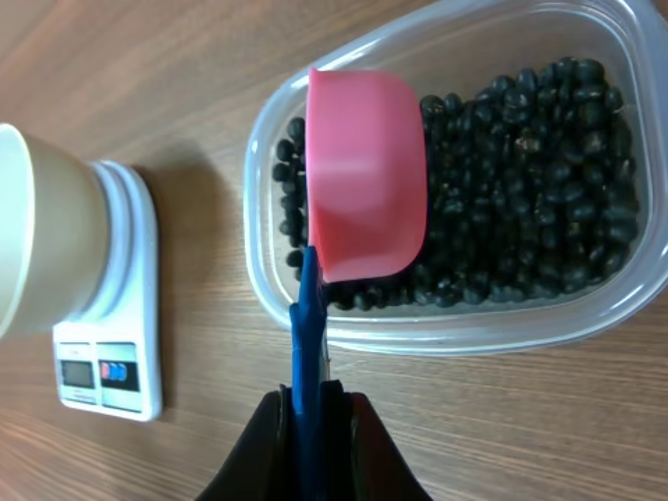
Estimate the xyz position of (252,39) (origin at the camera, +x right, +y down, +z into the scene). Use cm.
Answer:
(-5.9, -15.2, 32.2)

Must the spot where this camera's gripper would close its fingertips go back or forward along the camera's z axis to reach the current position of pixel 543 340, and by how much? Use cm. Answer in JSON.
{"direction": "forward", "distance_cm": 4.2}

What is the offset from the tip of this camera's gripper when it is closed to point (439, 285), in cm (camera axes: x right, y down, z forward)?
(4.8, -2.0, 9.9)

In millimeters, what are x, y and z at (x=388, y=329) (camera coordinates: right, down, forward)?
(20, 29, 166)

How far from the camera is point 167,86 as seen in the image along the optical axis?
1.253ft

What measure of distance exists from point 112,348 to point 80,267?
82mm

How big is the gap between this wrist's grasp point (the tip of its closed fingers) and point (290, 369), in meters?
0.192

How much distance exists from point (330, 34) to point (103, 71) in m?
0.294

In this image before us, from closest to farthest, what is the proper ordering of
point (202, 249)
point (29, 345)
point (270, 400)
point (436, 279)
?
1. point (270, 400)
2. point (436, 279)
3. point (202, 249)
4. point (29, 345)

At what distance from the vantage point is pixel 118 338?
0.357 meters

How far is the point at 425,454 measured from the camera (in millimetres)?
226

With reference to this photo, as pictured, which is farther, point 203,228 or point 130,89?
point 130,89

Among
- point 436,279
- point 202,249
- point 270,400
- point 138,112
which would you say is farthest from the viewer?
point 138,112

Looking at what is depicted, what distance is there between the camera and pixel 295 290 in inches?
7.82

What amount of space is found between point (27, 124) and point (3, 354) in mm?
297

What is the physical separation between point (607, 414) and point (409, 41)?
0.545 feet

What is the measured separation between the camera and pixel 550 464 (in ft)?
0.634

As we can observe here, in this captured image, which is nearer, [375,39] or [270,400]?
[270,400]

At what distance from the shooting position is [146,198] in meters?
0.362

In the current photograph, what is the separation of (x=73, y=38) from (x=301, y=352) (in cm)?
57.6

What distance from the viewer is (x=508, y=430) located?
0.204 meters

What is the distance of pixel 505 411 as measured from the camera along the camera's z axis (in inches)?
8.10

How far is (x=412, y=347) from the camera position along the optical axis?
0.161 m

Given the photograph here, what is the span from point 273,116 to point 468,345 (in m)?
0.128

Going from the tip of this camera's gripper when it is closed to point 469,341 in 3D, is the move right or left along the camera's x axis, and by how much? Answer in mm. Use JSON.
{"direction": "right", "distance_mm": 47}

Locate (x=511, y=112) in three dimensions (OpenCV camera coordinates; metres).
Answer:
(0.070, -0.055, 0.180)
